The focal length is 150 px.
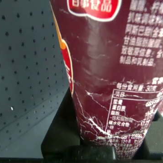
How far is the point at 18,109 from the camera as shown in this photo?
0.321 meters

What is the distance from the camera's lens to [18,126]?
13.19 inches

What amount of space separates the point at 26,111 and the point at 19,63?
0.376 feet

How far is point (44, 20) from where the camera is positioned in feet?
0.978

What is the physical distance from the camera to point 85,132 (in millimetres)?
69

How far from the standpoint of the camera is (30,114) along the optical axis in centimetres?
35.5

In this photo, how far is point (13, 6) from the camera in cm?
23.9

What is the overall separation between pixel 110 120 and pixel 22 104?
300 millimetres

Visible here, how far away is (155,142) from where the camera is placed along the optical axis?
0.066m

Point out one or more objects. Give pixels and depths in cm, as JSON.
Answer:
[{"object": "tube", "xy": [128, 68], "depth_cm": 4.6}]

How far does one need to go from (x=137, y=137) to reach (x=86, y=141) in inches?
0.94

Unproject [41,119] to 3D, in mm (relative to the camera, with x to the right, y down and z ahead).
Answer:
(-103, 99, 393)

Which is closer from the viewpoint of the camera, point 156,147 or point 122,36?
point 122,36

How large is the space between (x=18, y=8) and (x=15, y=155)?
282mm

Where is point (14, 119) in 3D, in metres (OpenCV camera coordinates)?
(-0.140, 0.080, 0.320)

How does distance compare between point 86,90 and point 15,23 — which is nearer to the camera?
point 86,90

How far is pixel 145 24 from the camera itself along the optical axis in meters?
0.038
